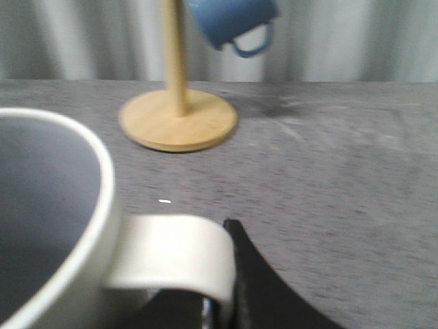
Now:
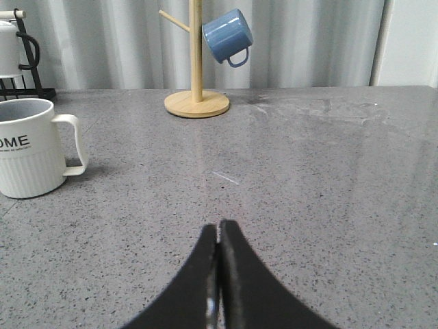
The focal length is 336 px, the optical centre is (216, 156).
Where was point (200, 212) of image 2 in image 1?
out of view
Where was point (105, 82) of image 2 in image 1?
[38, 68]
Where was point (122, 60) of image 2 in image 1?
[58, 32]
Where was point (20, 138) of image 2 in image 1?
out of view
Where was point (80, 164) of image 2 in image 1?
out of view
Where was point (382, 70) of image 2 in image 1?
out of view
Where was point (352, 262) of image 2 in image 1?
out of view
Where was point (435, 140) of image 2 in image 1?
out of view
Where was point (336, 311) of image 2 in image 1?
out of view
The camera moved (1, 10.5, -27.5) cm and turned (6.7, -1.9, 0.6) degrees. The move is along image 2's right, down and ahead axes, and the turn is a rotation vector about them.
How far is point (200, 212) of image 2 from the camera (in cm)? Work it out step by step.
Same point in image 1: out of view, so can't triangulate
Depth by eye ~ 36.6 cm
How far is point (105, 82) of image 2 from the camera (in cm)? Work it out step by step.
Same point in image 1: (38, 68)
Lens distortion: small
Without the rotation = (38, 68) rotated by (-6.7, 1.9, -0.6) degrees = (55, 112)
Parallax in x = 55 - 105 = -50 px
Pixels from centre = 55 - 216 = -161 px
Depth = (focal length * move right - pixels from centre * move ahead) / parallax = (336 * 1 - (-161) * (-27.5)) / (-50) = (336 - 4427.5) / (-50) = -4091.5 / (-50) = 81.8 cm
